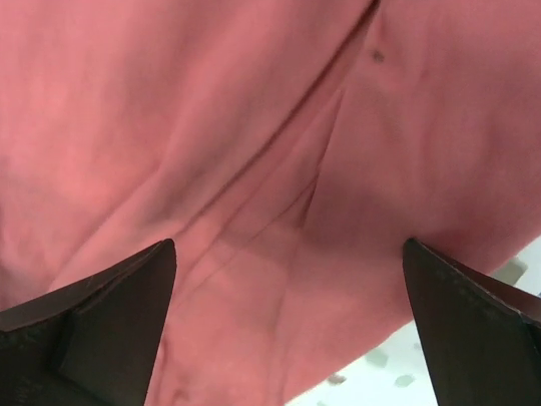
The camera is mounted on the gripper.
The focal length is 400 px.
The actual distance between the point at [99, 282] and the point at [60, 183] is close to 11 cm.
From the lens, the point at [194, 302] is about 20 cm away.
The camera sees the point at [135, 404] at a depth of 11 cm.
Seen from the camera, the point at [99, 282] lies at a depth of 10 cm.
